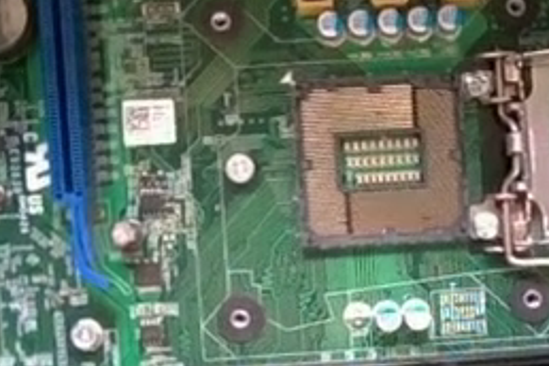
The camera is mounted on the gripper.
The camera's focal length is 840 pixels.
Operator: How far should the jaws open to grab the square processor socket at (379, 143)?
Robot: 4.0 cm.
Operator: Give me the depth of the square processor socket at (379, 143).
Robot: 21.2 cm.
